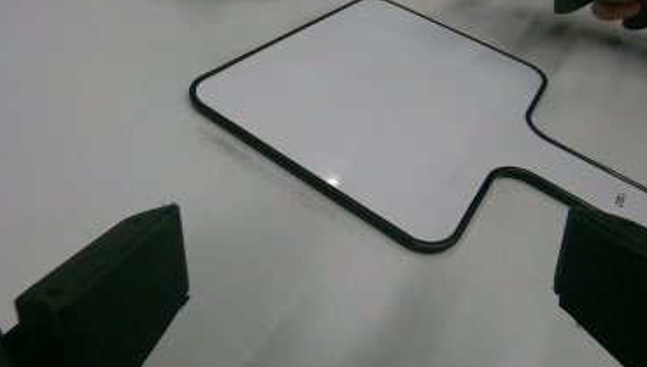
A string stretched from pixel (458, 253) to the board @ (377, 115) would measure 91 millimetres.
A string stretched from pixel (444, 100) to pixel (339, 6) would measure 136 millimetres.
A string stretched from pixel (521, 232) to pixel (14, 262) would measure 210 millimetres.
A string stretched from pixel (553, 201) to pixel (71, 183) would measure 230 millimetres.
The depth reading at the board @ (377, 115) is 217 millimetres.
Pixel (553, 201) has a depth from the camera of 194 millimetres.
